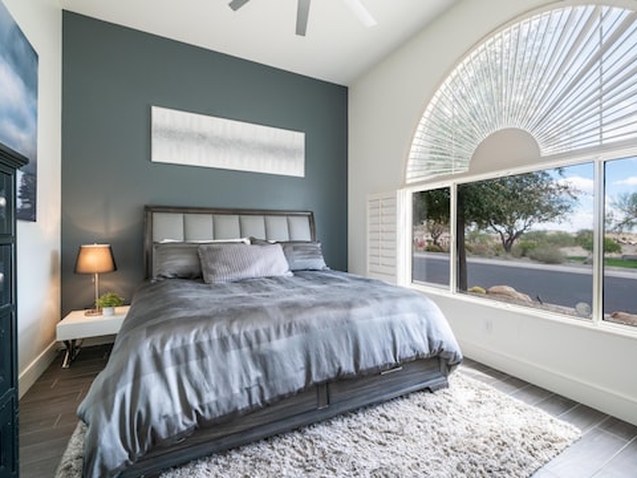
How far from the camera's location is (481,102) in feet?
9.80

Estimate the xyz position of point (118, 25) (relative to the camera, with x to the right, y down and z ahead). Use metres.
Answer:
(-2.05, -2.21, 3.51)

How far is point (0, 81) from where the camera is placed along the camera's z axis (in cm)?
214

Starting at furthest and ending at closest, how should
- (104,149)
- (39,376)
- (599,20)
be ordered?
(104,149)
(39,376)
(599,20)

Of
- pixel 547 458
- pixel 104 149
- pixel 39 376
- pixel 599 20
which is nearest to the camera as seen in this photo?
pixel 547 458

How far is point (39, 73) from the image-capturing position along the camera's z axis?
2801 millimetres

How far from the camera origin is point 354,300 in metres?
2.14

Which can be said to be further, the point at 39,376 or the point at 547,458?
the point at 39,376

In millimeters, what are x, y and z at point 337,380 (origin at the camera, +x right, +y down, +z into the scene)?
(124, 860, 1975)

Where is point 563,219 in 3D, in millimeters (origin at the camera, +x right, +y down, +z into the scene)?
(1944, -151, 2465)

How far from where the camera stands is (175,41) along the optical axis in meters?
3.74

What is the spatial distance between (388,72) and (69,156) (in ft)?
11.8

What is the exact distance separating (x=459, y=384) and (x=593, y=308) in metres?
1.10

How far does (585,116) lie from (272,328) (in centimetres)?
263

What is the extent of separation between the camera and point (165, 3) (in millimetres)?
3116

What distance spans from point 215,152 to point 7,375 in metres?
3.09

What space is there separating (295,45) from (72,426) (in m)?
3.92

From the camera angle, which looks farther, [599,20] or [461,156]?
[461,156]

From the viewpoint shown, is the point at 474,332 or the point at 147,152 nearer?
the point at 474,332

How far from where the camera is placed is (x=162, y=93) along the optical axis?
12.1ft

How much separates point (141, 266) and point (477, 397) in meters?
3.42

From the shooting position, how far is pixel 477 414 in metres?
2.03

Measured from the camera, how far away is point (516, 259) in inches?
110
